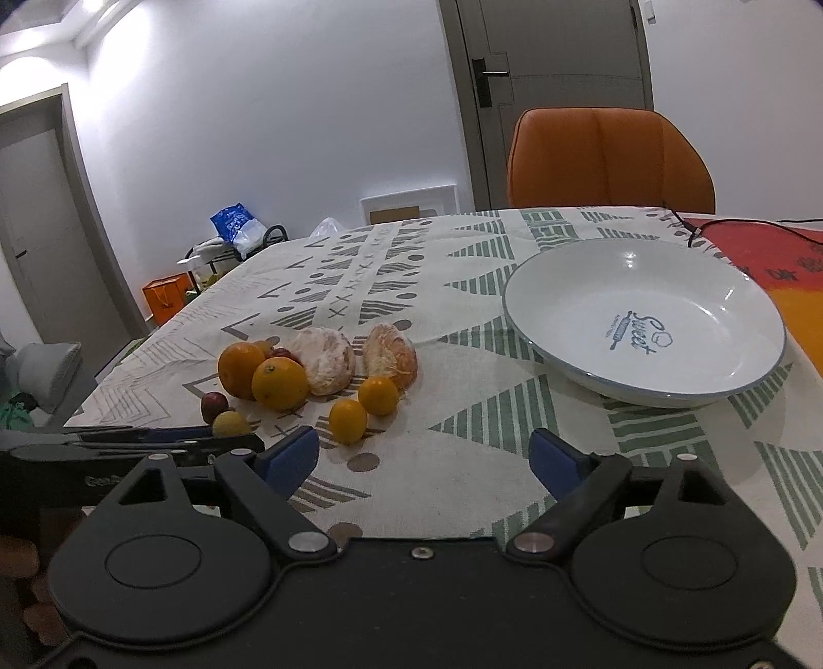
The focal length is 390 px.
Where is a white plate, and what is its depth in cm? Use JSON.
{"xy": [652, 323], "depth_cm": 25.6}
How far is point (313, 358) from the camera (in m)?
0.287
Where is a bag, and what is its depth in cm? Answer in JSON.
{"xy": [235, 224], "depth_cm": 181.5}
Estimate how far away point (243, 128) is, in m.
1.647
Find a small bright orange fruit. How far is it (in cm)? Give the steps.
Location: (347, 417)
Edges: (328, 418), (366, 425)
Span in pixels = √((366 − 328)² + (425 − 418)²) = 39 px
Actual span ≈ 2.3 cm
Distance from the camera = focal length × actual span / span in pixels = 390 × 2.3 / 39 = 23.0 cm
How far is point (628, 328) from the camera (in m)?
0.257
